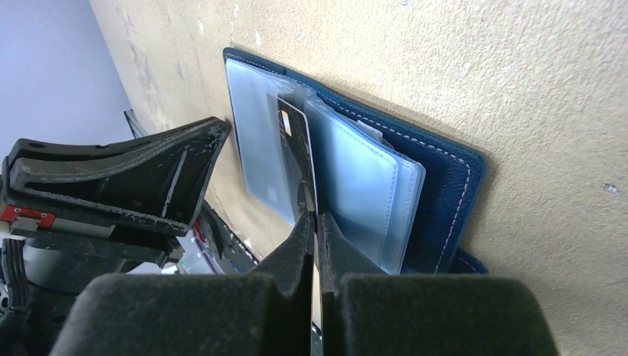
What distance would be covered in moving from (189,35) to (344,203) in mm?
183

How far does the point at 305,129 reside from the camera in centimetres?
13.2

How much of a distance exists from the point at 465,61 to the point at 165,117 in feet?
1.28

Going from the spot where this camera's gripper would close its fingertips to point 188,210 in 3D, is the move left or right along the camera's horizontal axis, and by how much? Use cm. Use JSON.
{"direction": "left", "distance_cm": 9.3}

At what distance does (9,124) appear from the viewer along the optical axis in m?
0.53

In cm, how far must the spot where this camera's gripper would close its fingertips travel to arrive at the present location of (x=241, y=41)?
10.6

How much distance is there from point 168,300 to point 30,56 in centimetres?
68.2

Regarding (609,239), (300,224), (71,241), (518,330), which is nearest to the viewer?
(518,330)

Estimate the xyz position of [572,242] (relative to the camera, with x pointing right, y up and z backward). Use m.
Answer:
(0.068, -0.016, -0.086)

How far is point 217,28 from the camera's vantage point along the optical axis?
0.632 ft

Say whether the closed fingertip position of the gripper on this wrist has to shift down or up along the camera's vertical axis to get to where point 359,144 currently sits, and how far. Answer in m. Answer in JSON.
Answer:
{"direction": "up", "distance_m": 0.029}

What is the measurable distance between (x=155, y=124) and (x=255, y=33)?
1.200 feet

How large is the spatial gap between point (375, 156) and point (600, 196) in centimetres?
6.1

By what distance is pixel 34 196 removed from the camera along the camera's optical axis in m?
0.16

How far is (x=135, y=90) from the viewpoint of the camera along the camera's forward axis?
1.549 ft

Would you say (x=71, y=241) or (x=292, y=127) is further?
(x=71, y=241)

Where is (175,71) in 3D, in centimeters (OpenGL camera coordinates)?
(-13.2, 10.2, -29.1)

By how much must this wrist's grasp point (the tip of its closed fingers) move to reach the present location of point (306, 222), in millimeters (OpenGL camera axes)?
(-3, 0, 26)

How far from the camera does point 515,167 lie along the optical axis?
8.9 cm

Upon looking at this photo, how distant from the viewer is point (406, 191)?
0.11 m

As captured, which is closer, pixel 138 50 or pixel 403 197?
pixel 403 197

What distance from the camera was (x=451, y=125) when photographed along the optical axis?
99 millimetres

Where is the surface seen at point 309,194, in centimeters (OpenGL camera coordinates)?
(-0.5, -0.5, -14.9)

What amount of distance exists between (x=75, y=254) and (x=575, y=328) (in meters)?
0.23

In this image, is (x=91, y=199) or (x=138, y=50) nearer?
(x=91, y=199)

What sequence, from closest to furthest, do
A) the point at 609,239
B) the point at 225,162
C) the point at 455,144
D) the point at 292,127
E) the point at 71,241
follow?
the point at 609,239
the point at 455,144
the point at 292,127
the point at 71,241
the point at 225,162

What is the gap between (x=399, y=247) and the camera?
120 millimetres
